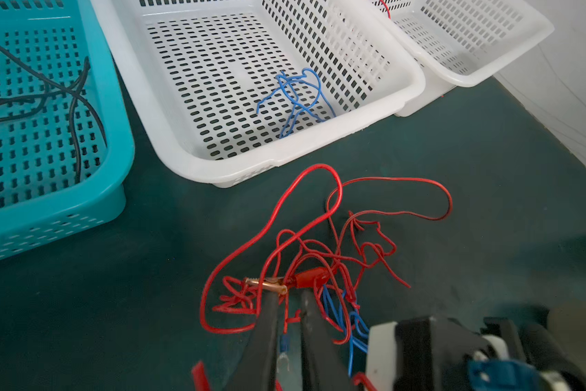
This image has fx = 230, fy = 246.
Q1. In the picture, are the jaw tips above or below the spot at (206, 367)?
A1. In the picture, the jaw tips are above the spot at (206, 367).

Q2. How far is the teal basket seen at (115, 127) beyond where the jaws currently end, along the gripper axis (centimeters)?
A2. About 7.6 cm, forward only.

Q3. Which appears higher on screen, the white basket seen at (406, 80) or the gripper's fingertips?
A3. In the image, the white basket seen at (406, 80) appears higher than the gripper's fingertips.

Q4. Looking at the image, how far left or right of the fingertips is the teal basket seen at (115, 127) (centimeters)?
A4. My estimate is 10.2 cm left.

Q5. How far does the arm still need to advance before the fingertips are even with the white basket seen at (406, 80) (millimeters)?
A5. Roughly 197 mm ahead of the tips.

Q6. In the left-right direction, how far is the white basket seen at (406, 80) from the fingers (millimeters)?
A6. 127 mm right, roughly.

